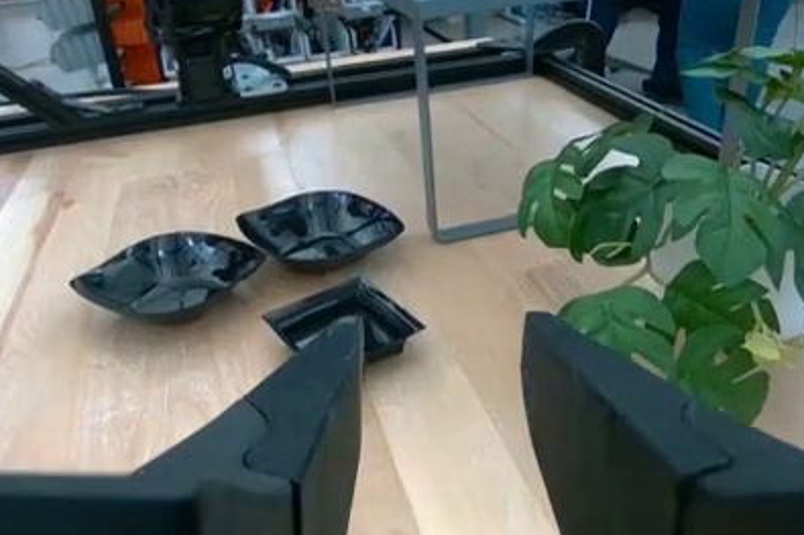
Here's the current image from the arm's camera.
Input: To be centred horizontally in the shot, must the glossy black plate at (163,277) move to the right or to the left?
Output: right
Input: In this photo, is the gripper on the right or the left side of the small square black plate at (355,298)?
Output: right
